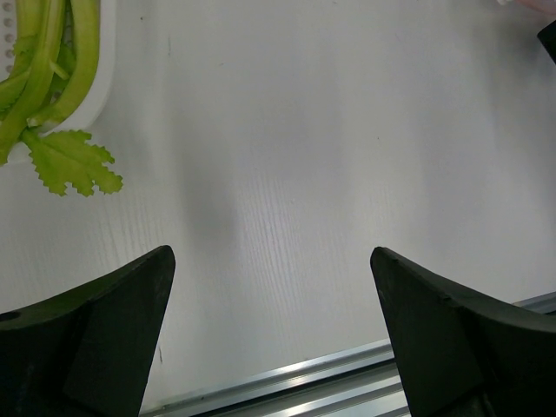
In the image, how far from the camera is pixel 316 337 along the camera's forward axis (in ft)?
1.123

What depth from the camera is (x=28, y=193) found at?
27.3 centimetres

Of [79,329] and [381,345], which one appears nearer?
[79,329]

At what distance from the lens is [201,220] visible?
30.9 cm

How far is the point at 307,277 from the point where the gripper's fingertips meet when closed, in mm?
195

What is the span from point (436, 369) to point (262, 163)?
252 millimetres

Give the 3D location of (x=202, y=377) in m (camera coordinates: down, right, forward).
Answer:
(0.156, -0.072, 0.316)

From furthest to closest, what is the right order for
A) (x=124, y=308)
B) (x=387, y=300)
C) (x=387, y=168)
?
(x=387, y=168), (x=387, y=300), (x=124, y=308)

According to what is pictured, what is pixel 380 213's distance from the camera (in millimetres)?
353

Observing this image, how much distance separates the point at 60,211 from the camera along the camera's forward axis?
0.918ft

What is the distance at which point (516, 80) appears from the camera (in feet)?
1.277

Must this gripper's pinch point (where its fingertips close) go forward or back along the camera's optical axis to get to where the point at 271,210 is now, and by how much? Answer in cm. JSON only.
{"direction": "forward", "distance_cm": 17.5}

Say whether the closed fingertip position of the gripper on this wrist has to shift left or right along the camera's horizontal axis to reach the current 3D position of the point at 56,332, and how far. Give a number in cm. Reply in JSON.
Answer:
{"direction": "left", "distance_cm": 4.4}

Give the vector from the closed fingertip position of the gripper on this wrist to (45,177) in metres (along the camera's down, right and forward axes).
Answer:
(-0.040, -0.139, 0.052)

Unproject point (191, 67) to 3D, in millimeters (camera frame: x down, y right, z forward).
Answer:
(-128, -78, 300)

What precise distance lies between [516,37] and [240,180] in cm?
36.1

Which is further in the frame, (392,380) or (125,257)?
(392,380)

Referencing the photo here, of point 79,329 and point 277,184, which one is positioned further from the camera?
point 277,184

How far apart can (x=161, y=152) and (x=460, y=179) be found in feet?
1.037

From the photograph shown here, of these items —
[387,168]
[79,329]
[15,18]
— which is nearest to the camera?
[79,329]

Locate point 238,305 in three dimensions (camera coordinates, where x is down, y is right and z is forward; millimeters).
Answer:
(89, -39, 320)

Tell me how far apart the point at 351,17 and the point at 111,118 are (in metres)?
0.249

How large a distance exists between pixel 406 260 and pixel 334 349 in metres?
0.255

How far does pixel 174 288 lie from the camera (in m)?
0.305

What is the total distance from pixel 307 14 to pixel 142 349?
32.7 centimetres

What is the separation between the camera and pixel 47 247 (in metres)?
0.279

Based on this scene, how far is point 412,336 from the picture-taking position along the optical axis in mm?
108
